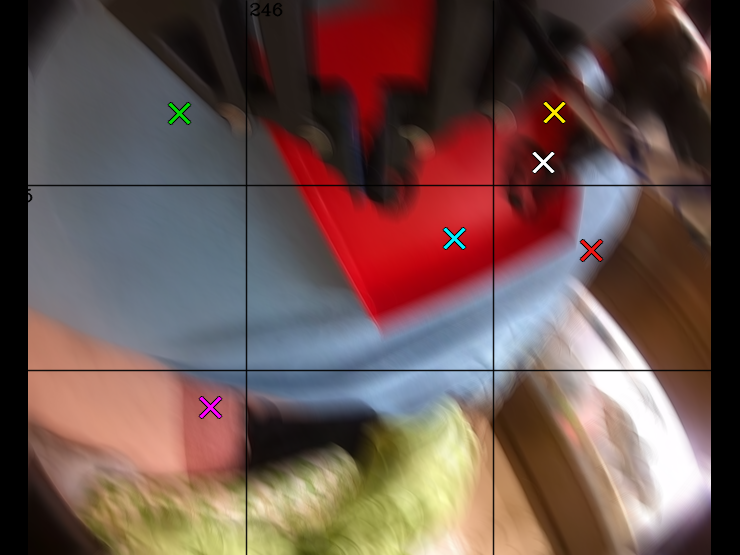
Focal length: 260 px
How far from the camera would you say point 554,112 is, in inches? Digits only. 6.6
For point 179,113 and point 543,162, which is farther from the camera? point 543,162
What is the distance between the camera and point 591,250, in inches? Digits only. 12.3
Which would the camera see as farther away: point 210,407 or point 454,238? point 210,407
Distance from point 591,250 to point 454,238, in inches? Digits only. 11.2
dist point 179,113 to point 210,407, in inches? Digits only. 15.1
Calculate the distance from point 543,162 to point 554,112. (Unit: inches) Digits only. 3.1
